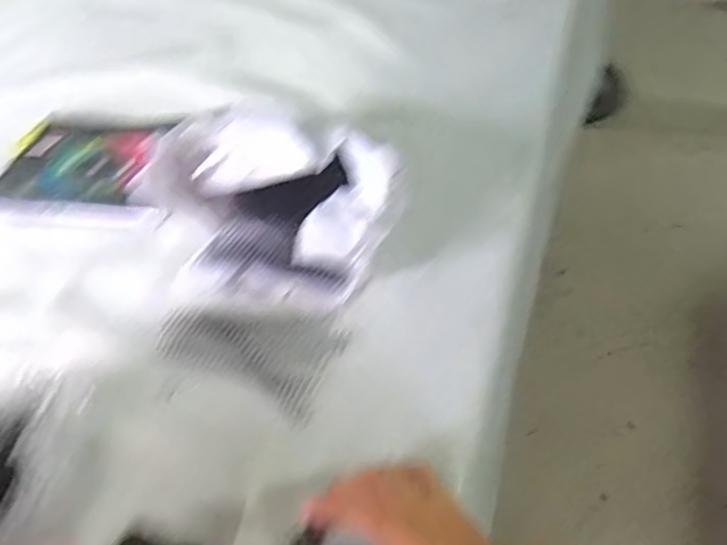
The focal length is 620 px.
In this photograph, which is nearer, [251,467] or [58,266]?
[251,467]

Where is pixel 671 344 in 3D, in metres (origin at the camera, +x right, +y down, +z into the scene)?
(0.670, 0.157, 1.285)

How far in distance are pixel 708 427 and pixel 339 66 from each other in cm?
95.4

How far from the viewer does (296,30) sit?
2.753 feet

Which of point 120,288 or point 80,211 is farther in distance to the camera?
point 80,211

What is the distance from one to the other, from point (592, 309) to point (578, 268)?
13.4 centimetres

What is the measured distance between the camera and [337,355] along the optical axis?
0.516 metres

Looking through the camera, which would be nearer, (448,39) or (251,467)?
(251,467)

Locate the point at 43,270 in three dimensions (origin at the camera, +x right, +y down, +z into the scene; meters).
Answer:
(-0.299, -0.002, 0.638)

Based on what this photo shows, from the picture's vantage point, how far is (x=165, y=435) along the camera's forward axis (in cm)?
51.0

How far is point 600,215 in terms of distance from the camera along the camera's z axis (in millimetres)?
1518

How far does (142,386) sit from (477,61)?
1.911ft

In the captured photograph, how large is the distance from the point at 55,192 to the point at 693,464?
1130 mm

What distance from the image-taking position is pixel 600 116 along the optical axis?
1.667m

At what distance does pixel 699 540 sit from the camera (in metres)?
1.064

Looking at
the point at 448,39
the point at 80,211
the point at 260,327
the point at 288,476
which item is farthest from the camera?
the point at 448,39

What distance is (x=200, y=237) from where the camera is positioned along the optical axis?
62.0 cm

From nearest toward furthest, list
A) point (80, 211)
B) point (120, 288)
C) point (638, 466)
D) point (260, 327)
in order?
point (260, 327), point (120, 288), point (80, 211), point (638, 466)

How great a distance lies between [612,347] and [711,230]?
0.572 m

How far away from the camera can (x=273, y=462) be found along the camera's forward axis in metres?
0.480

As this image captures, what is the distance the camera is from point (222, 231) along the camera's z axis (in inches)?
24.31

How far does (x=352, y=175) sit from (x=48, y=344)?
30.3cm

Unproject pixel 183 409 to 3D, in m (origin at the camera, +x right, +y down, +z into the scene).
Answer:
(-0.141, 0.109, 0.522)
